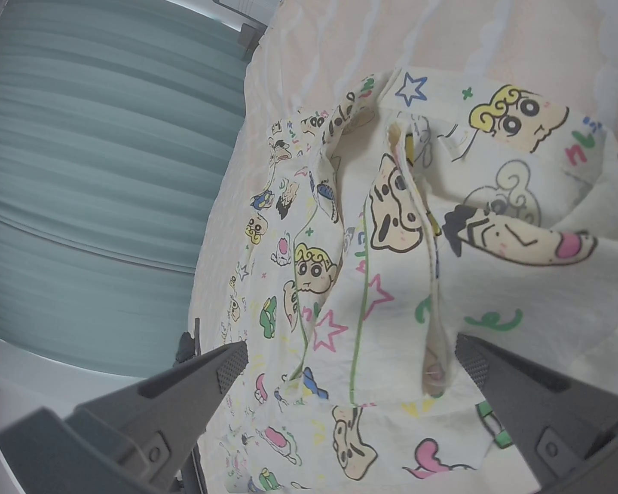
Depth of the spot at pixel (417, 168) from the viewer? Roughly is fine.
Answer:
approximately 12 centimeters
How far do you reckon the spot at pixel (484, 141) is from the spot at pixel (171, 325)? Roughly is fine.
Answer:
approximately 241 centimeters
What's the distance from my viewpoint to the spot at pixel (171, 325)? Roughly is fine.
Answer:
approximately 189 centimeters
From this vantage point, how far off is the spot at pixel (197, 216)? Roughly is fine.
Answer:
approximately 157 centimeters
